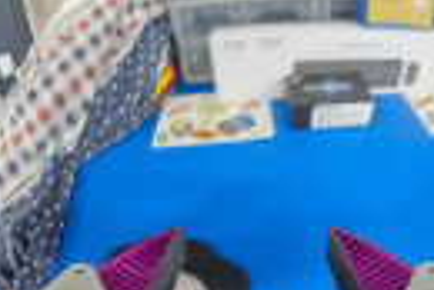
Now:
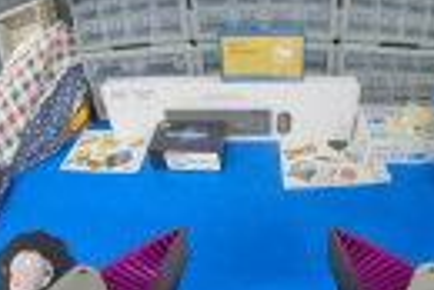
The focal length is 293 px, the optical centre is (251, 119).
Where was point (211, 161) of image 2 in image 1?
[364, 113]
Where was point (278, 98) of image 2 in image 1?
[411, 48]
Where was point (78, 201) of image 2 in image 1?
[205, 183]
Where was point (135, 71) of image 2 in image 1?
[247, 19]
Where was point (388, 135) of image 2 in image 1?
out of view
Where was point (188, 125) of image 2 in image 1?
[323, 77]
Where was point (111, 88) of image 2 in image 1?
[225, 37]
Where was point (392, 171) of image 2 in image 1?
out of view
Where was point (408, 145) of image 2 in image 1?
out of view
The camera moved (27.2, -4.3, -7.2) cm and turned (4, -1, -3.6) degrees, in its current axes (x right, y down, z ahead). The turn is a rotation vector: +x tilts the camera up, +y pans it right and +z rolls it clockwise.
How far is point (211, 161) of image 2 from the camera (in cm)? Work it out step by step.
In image 1: (364, 113)
Lens distortion: too large to triangulate
Estimated depth ≈ 53.9 cm
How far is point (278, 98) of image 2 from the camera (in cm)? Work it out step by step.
In image 1: (411, 48)
Lens distortion: too large to triangulate
Estimated depth ≈ 56.6 cm
